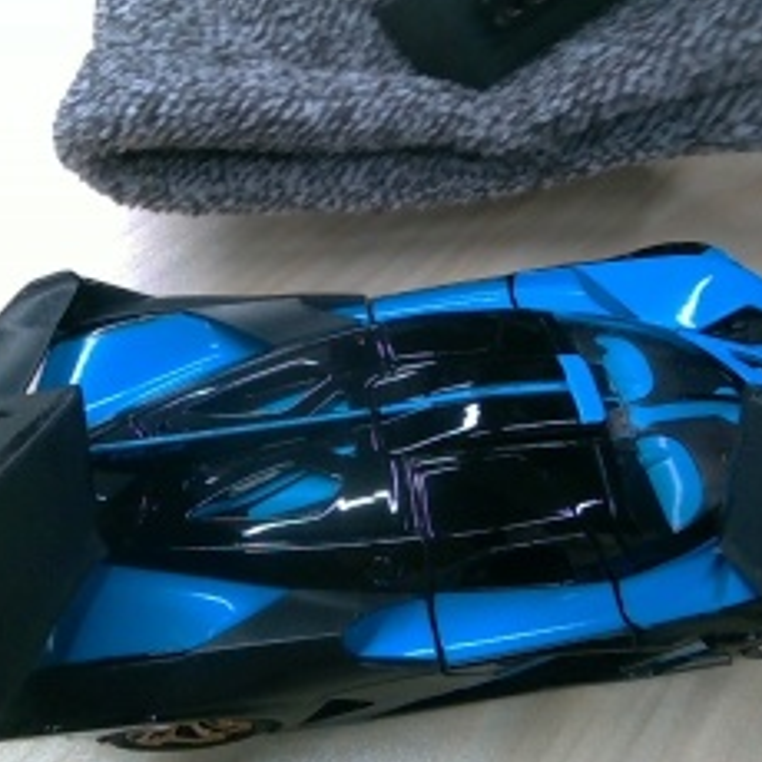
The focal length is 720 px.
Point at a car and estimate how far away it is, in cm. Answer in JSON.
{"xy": [412, 472], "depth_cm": 10.0}
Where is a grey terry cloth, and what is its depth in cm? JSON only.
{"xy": [246, 104], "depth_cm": 12.5}
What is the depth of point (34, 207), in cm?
17.2
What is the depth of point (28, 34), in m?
0.213
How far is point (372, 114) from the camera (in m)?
0.128
